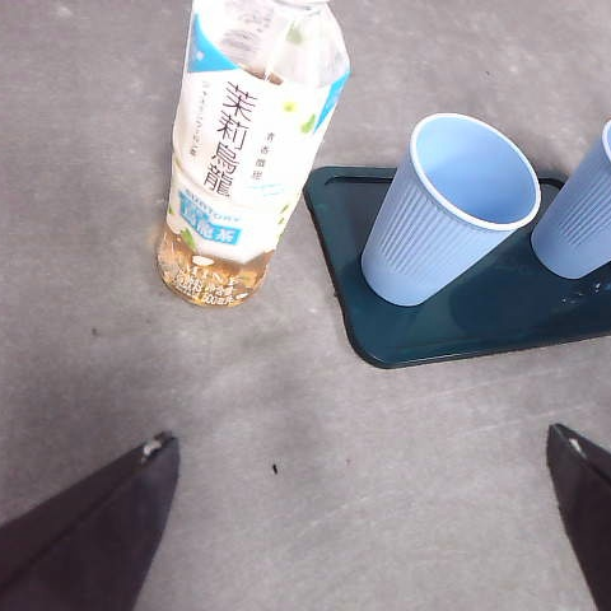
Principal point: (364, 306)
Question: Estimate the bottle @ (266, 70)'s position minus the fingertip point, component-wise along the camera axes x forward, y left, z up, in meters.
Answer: (0.094, 0.038, 0.118)

